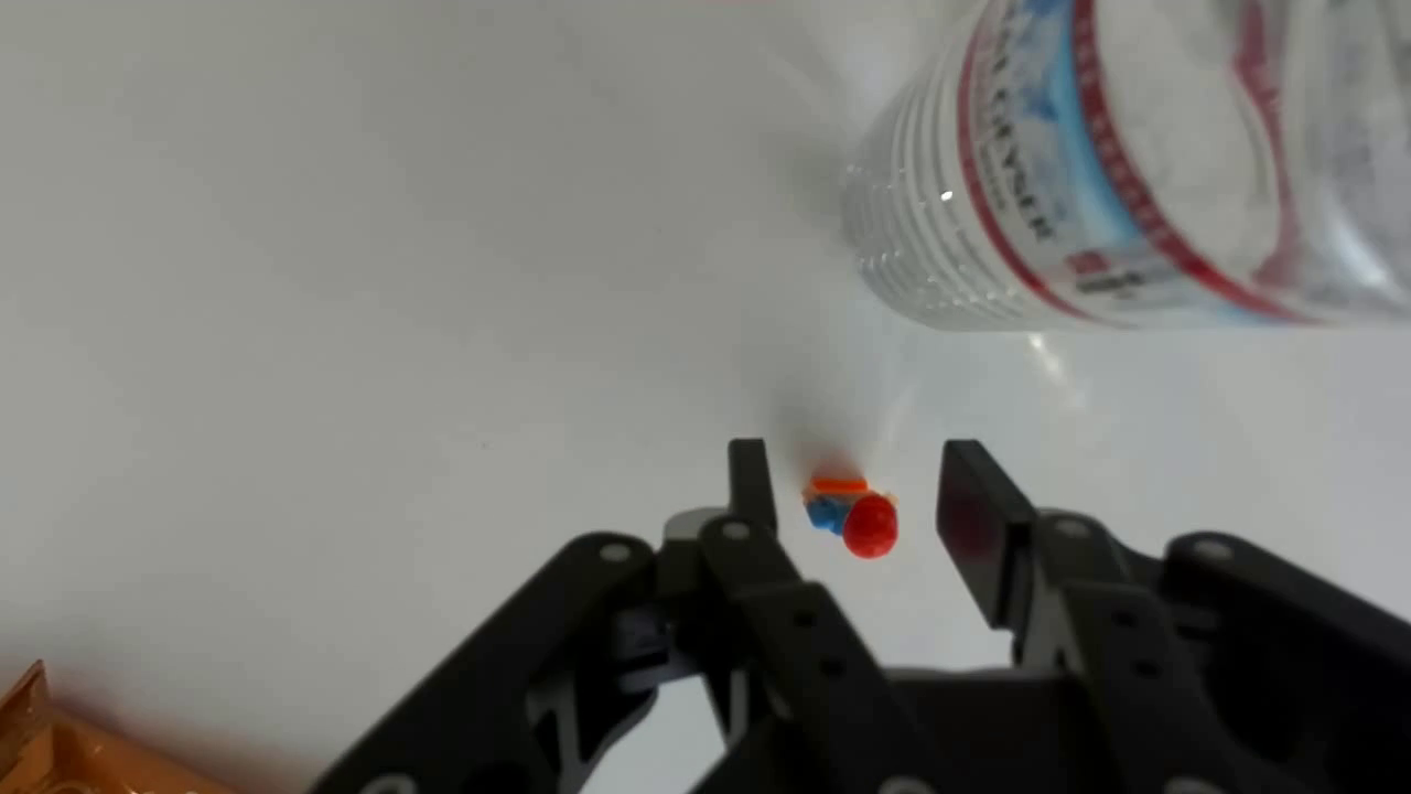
**Question:** How broad is the small toy near <850, 511> (mm)? A rough figure will do.
**Answer:** 15 millimetres

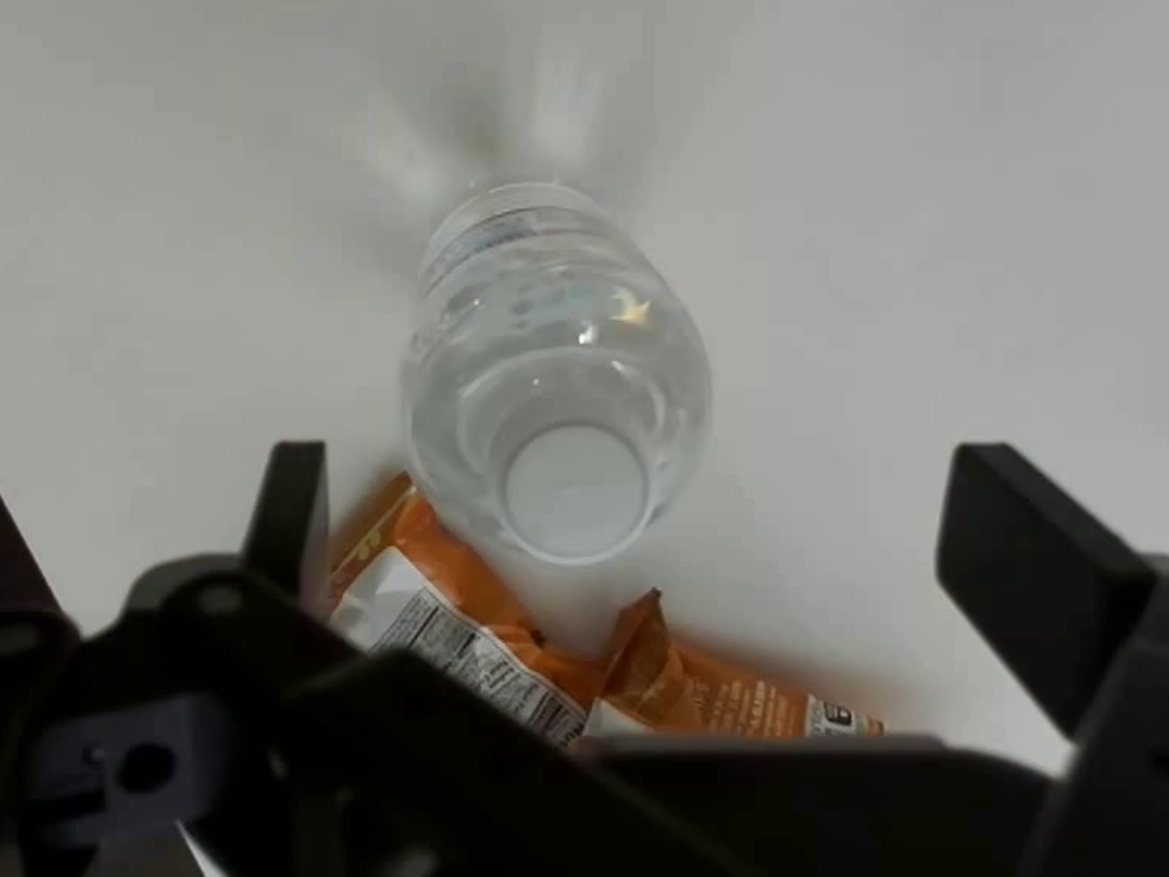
**Question:** How broad is the white cap near <574, 483> (mm)? A rough figure will do.
**Answer:** 23 millimetres

